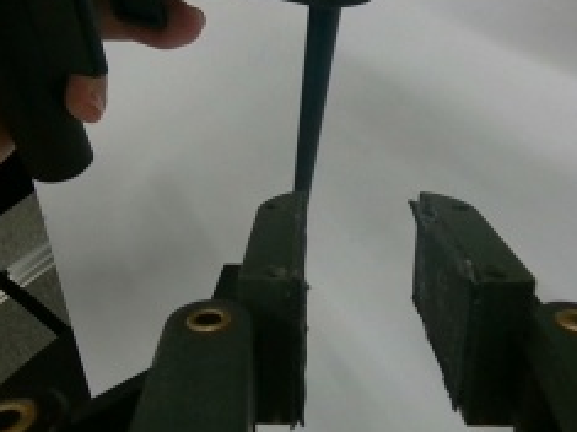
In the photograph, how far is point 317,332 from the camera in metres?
0.190

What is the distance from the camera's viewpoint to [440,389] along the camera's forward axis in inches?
6.35

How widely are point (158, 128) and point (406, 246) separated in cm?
17.6

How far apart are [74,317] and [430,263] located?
198mm

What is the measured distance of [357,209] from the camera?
216 millimetres

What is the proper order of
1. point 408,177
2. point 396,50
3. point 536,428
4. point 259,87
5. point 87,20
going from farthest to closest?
point 259,87 → point 396,50 → point 408,177 → point 87,20 → point 536,428

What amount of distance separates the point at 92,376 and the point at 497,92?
0.206 meters

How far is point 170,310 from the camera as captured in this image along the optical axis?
224 mm

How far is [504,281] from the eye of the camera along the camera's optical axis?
0.072 meters

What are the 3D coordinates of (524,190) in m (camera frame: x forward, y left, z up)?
(0.190, -0.086, 0.009)

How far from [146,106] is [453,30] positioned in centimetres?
18.5

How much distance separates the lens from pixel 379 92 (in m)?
0.254

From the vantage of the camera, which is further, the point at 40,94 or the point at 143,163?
the point at 143,163

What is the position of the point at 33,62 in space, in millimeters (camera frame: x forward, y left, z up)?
(155, 73, 44)

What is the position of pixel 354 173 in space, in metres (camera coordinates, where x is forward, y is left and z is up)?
(0.228, -0.029, 0.019)

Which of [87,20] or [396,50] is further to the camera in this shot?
[396,50]

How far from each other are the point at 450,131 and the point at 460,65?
4.2 centimetres

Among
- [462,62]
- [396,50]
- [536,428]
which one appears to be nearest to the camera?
[536,428]

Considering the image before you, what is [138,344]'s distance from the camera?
0.722 feet

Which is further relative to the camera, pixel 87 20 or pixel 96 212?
pixel 96 212

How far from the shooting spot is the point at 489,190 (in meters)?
0.196

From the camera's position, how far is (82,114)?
169 millimetres

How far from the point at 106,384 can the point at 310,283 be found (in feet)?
0.296
